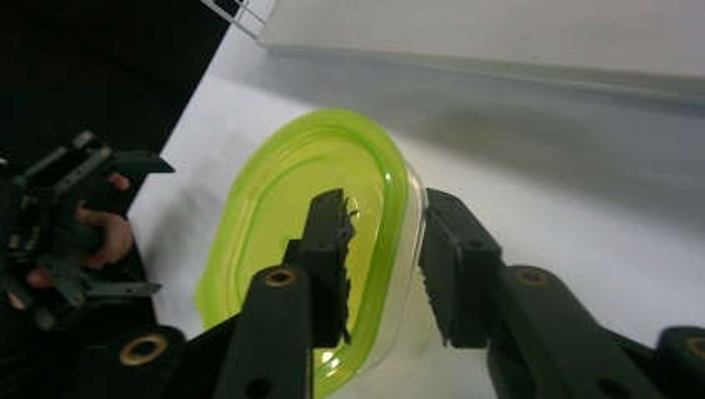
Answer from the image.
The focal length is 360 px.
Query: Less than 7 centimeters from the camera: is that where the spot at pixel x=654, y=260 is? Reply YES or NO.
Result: NO
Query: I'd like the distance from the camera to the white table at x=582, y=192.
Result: 12.7 centimeters
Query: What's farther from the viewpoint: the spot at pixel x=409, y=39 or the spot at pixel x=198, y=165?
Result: the spot at pixel x=198, y=165
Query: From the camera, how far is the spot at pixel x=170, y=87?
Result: 115.3 centimeters
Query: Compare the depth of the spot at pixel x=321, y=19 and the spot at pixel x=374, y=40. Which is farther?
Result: the spot at pixel x=321, y=19
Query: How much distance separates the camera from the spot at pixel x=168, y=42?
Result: 109.4 centimeters
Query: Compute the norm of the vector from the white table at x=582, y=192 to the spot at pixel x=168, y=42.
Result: 125.2 centimeters
